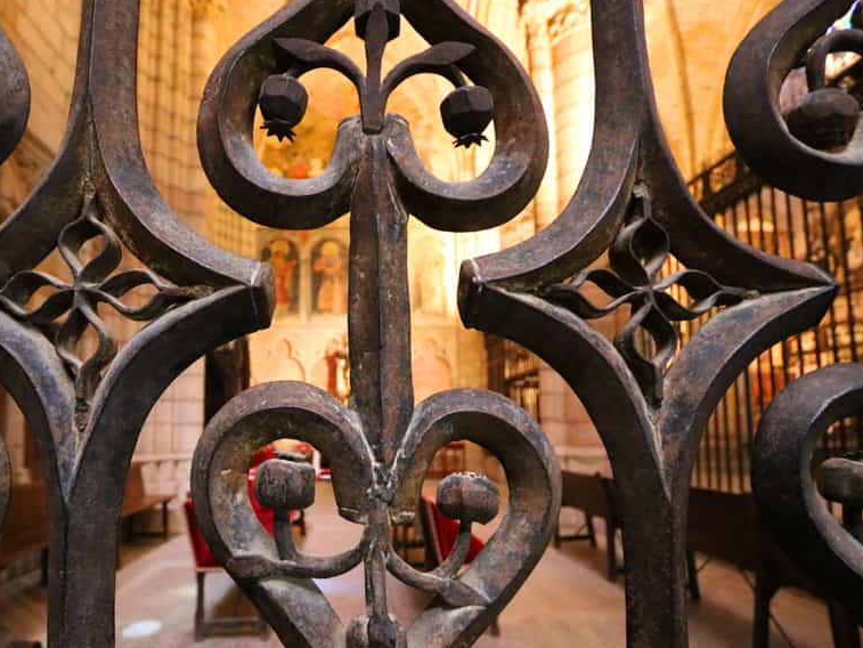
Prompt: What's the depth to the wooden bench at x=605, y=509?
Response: 291cm

